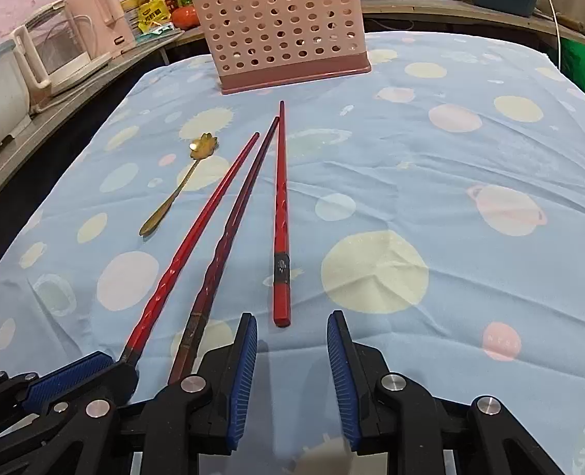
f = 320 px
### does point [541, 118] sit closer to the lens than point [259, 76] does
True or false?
true

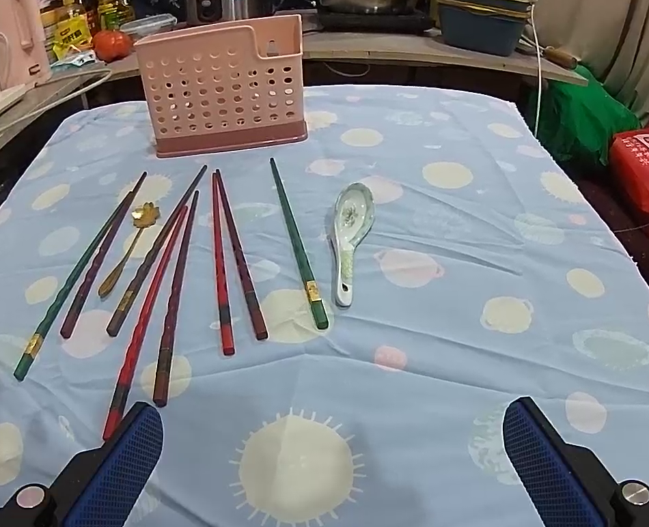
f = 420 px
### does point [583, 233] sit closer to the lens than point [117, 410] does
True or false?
false

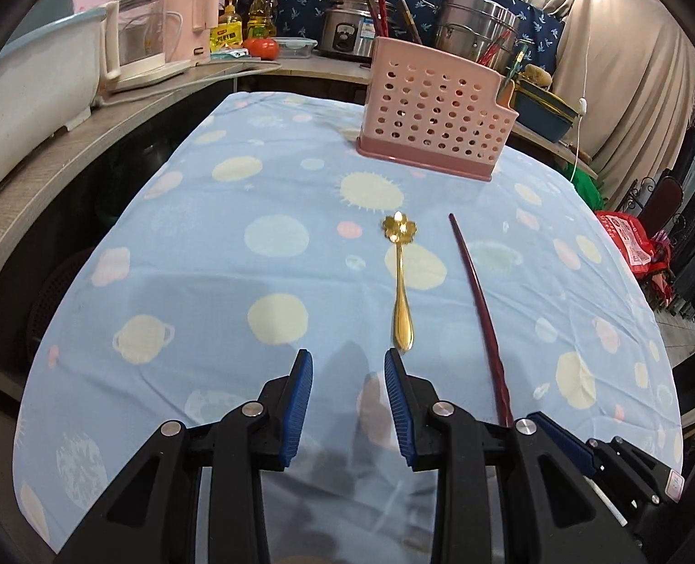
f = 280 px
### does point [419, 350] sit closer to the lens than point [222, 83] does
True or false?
true

